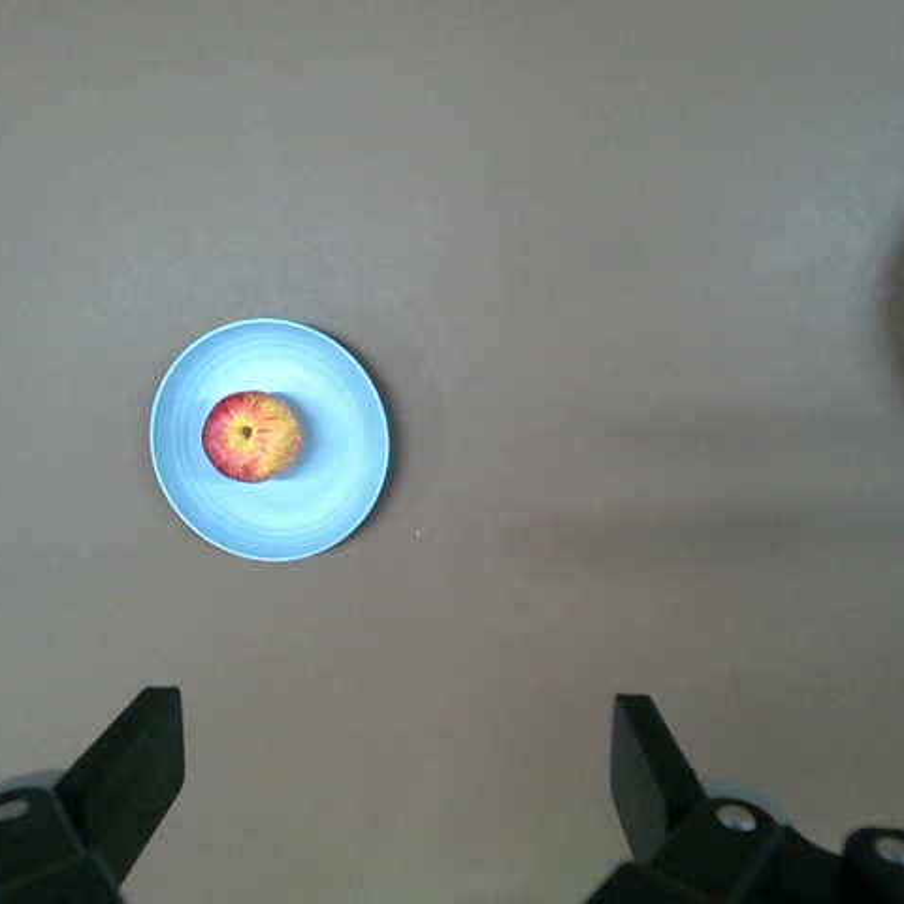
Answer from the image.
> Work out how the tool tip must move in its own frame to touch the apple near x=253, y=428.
13.6cm left, 5.2cm up, 39.7cm forward.
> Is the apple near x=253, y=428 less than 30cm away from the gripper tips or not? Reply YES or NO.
NO.
